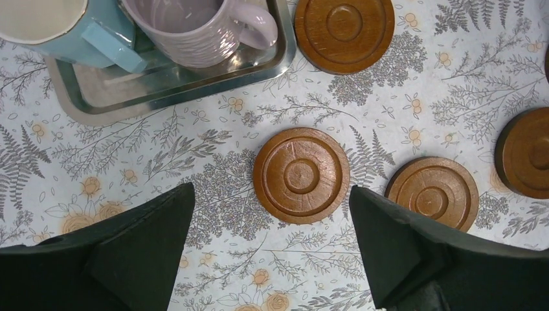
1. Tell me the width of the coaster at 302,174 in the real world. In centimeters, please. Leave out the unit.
10.8
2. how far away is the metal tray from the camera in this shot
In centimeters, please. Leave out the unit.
30.2
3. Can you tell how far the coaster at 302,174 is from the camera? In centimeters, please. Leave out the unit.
31.4
